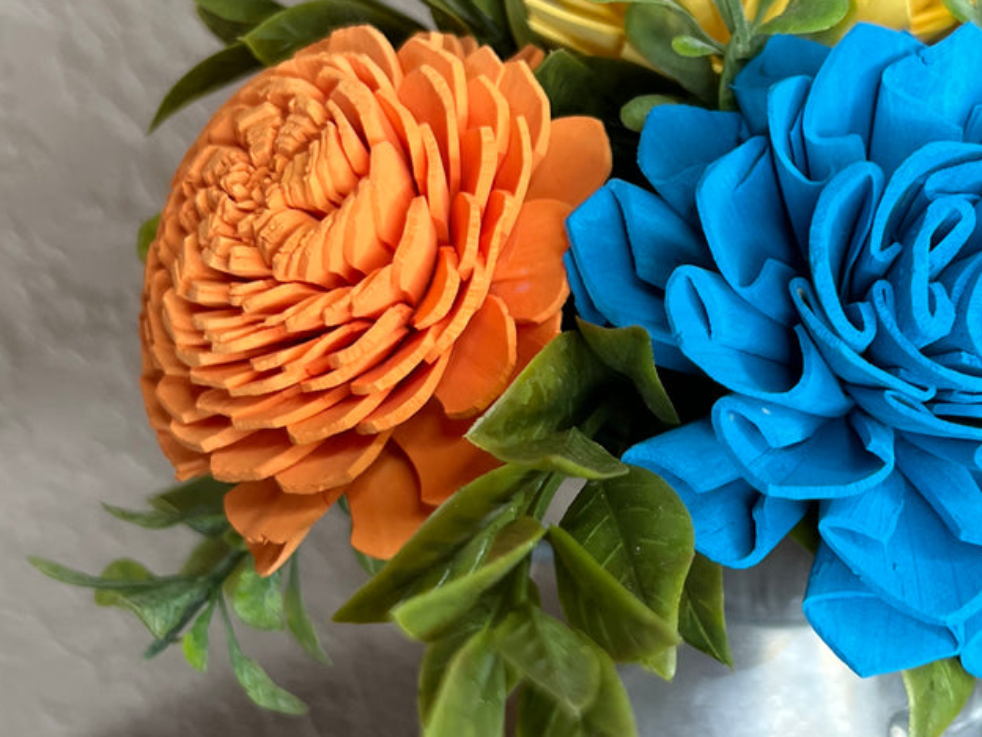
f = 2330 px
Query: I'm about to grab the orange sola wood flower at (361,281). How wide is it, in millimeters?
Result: 74 mm
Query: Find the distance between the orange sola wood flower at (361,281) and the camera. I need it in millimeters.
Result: 316 mm
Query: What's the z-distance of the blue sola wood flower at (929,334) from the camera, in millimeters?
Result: 310 mm
